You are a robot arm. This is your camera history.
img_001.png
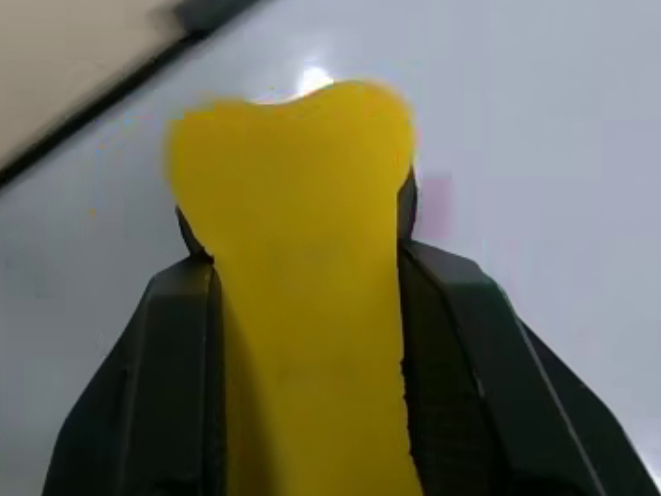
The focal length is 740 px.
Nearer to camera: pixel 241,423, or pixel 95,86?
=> pixel 241,423
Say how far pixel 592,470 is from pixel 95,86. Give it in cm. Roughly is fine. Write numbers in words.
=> ten centimetres
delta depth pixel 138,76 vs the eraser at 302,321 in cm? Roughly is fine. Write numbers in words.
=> three centimetres
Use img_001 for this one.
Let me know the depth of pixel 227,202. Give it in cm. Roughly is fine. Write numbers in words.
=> nine centimetres
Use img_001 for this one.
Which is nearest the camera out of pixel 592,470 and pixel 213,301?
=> pixel 592,470
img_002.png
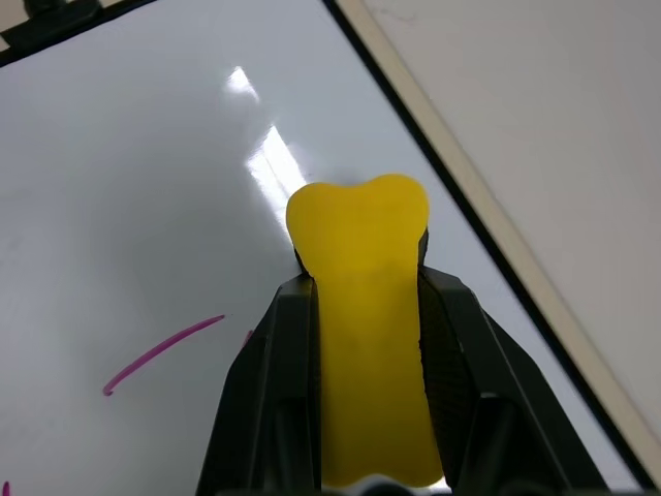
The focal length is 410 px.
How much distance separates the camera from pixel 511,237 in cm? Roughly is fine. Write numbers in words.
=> thirteen centimetres
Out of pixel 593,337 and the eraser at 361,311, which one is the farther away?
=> pixel 593,337
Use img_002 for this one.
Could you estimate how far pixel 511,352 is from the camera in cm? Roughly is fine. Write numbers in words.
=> seven centimetres
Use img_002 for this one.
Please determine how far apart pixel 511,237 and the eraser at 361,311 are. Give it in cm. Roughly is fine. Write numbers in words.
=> seven centimetres
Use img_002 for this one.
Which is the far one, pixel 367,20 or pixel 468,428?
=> pixel 367,20
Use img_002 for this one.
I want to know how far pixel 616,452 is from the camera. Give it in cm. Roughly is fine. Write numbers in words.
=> twelve centimetres
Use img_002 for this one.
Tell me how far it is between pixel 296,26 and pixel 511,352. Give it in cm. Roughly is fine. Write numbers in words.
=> twelve centimetres
